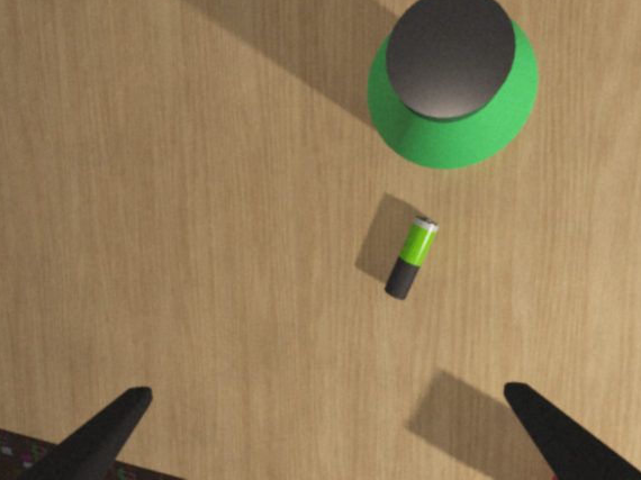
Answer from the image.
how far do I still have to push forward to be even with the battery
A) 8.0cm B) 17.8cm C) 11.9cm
C)
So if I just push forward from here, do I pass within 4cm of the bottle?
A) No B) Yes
A)
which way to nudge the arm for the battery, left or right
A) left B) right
B)
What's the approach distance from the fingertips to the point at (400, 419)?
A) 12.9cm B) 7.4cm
A)
